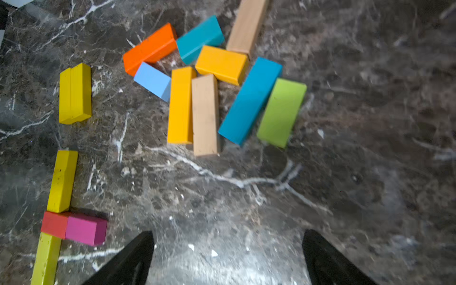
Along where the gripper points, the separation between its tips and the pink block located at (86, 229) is 9 centimeters.
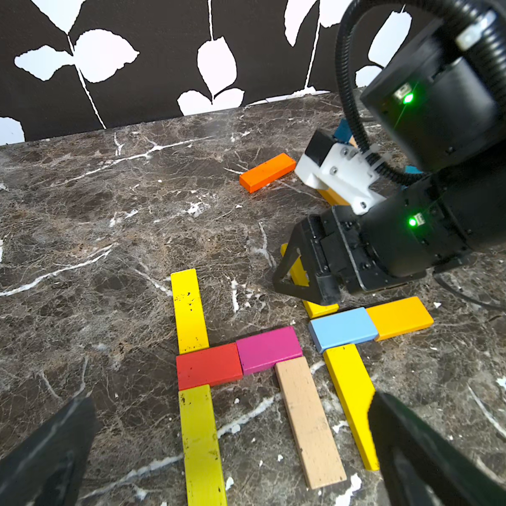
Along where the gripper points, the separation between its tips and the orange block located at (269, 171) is 37 centimeters.
